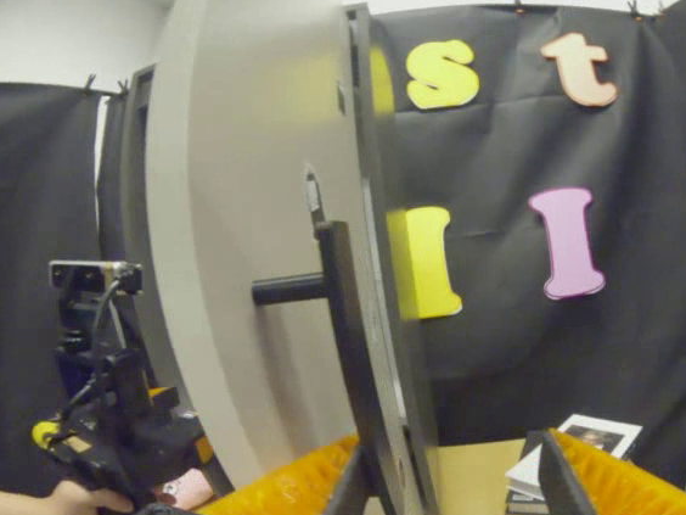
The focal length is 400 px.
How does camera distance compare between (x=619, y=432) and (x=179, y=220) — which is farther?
(x=619, y=432)

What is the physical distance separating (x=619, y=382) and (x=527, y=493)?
479 millimetres

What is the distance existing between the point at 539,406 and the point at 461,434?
20.1 cm

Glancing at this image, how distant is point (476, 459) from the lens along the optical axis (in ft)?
2.10

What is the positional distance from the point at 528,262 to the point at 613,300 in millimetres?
235

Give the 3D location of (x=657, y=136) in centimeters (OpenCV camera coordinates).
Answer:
(77.5, -39.0, 71.7)

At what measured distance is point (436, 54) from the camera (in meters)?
0.94

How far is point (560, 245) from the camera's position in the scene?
79.2cm

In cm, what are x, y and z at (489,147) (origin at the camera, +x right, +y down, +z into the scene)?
(34.9, -31.8, 88.7)

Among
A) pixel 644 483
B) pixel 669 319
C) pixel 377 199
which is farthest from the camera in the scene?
pixel 669 319

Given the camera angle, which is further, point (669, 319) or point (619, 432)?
point (669, 319)

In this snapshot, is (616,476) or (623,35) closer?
(616,476)

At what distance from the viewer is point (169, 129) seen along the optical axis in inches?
3.63

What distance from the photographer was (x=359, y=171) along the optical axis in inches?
16.14

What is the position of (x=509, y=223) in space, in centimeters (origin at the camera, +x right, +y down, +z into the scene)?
(38.5, -9.6, 85.1)

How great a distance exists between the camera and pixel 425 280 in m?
0.85

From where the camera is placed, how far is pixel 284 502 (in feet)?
0.28

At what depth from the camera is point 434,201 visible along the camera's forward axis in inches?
35.66

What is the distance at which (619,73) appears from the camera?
754 mm

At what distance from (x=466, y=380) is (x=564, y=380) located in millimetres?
239

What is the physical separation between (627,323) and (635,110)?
25.28 inches

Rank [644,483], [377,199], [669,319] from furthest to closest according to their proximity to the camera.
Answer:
[669,319]
[377,199]
[644,483]

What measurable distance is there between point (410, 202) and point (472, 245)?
0.628 feet
